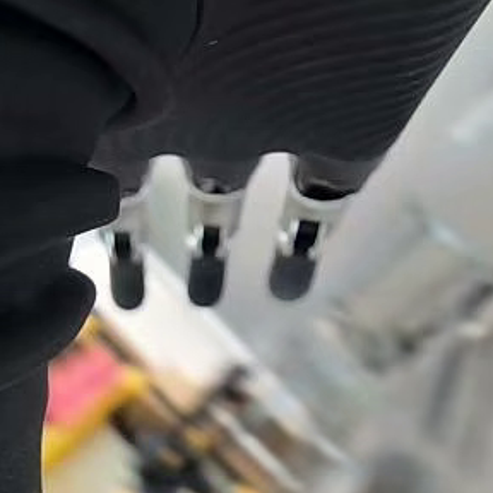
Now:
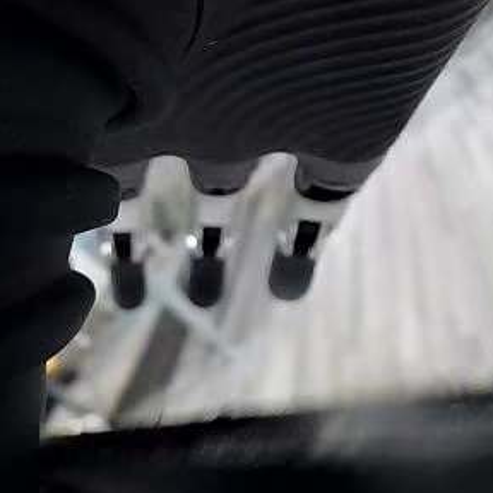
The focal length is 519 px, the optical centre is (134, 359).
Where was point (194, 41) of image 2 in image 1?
on the gripper
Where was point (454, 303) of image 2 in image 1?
out of view
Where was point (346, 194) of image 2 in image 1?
on the gripper
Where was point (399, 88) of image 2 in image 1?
on the gripper
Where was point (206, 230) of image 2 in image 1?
on the gripper
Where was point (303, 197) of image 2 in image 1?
on the gripper
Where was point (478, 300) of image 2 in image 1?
out of view
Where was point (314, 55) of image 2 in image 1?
on the gripper
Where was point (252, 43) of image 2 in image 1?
on the gripper
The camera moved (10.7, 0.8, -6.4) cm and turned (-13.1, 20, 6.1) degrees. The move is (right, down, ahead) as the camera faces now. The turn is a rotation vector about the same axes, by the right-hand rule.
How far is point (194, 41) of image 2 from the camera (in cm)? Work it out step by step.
In image 1: it moves with the camera, so can't triangulate
Estimated depth ≈ 6.5 cm
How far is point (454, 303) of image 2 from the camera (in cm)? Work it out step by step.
In image 1: out of view, so can't triangulate
Estimated depth ≈ 87.0 cm
